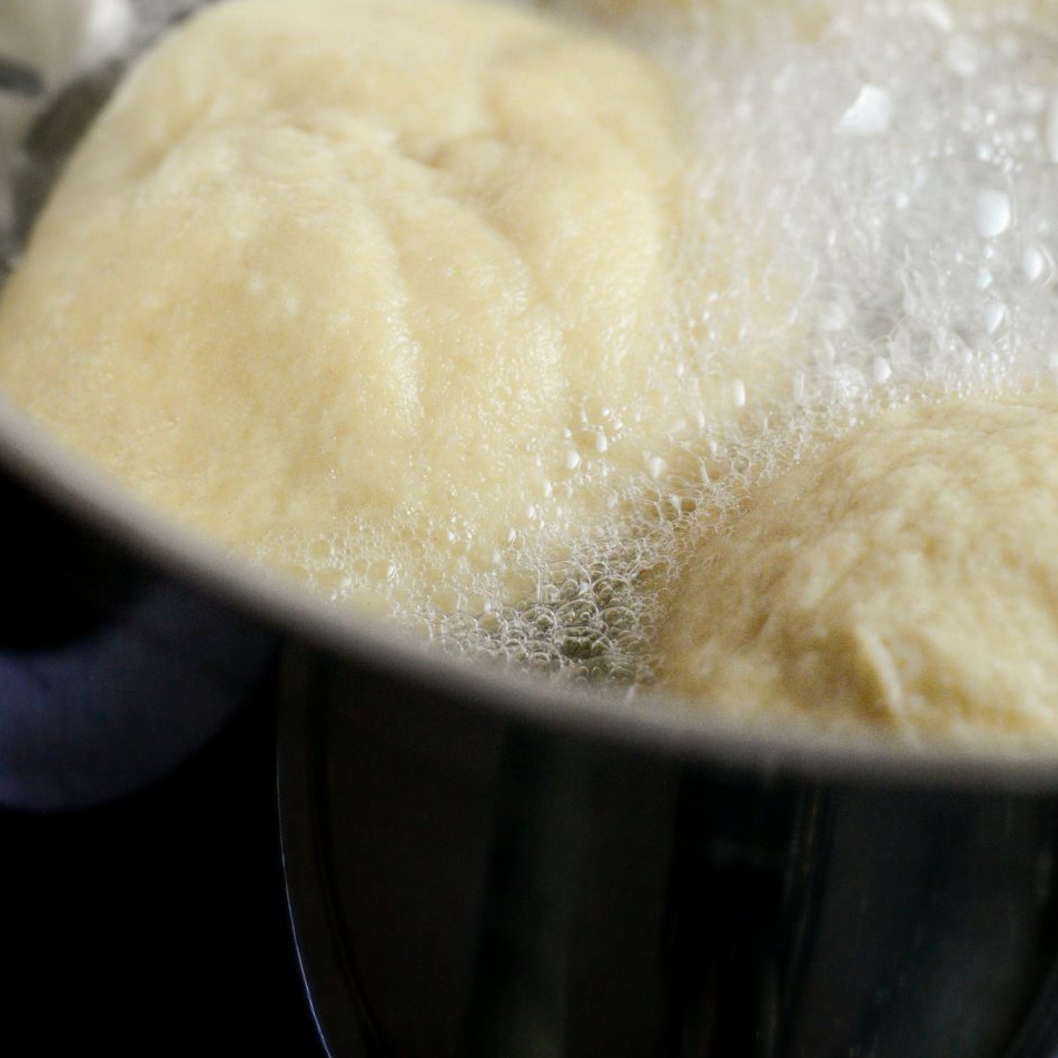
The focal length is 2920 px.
[request] Please report the distance between the lens and the dough ball in water @ 366,288. I need it in cm.
[reply] The depth of the dough ball in water @ 366,288 is 39.9 cm.
[request] Under 30 cm from the camera, point 851,111? Reply YES or NO.
[reply] NO
[request] What is the depth value of point 833,166 in cm?
[reply] Point 833,166 sits 43.6 cm from the camera.
[request] So how far away from us is point 437,65 in this picture in cm?
[reply] Seen from the camera, point 437,65 lies at a depth of 44.0 cm.
[request] what depth is point 297,134 at
I need it in cm.
[reply] Point 297,134 is at a depth of 42.5 cm.
